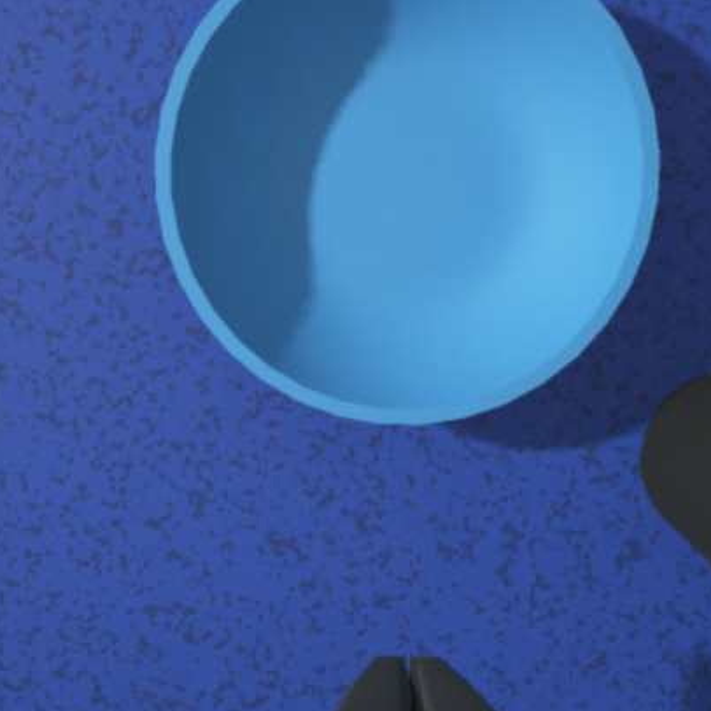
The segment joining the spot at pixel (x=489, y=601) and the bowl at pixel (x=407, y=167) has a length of 100 millimeters.
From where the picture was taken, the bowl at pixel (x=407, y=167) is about 162 millimeters away.
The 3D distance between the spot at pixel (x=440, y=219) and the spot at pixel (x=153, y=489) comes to 89 millimeters.
